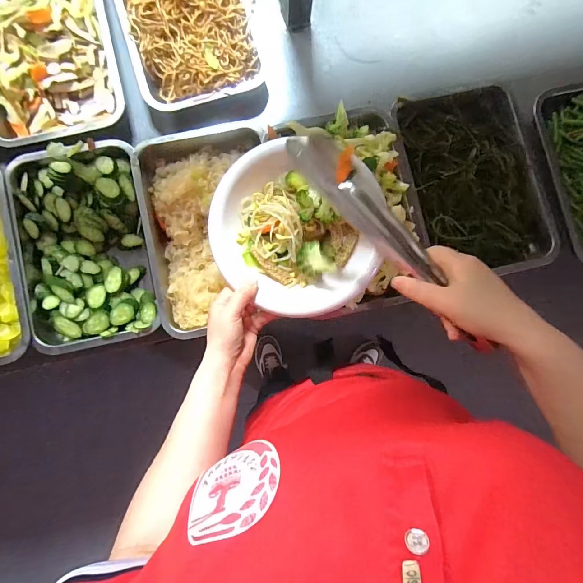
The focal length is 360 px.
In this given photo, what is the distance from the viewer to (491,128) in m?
0.544

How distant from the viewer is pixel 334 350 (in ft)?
4.320

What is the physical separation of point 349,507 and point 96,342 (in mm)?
450

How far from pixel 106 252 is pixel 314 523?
1.662 ft

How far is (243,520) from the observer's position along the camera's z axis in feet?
0.626

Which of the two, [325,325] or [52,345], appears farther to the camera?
[325,325]

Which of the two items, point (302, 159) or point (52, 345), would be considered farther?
point (52, 345)

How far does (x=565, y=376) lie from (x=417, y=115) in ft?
1.371

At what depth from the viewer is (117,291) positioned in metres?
0.528

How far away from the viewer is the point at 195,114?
1.850ft

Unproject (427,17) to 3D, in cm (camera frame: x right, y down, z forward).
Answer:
(23.7, -47.9, 61.2)

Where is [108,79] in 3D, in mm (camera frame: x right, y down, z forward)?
(-289, -333, 547)

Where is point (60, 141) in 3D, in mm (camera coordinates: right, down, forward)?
(-343, -222, 518)

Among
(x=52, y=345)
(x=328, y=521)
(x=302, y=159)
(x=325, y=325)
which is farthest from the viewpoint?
(x=325, y=325)

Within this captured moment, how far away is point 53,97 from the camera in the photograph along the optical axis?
540 millimetres

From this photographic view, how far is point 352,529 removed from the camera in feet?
0.613

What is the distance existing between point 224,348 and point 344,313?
19.1 cm

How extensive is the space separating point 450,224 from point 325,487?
45.5 centimetres

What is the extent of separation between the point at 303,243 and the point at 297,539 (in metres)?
0.304

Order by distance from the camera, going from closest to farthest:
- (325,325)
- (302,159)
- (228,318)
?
(302,159) < (228,318) < (325,325)

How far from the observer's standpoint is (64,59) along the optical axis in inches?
21.17

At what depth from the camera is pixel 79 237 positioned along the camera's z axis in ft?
1.798

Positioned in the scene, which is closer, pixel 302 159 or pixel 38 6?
pixel 302 159
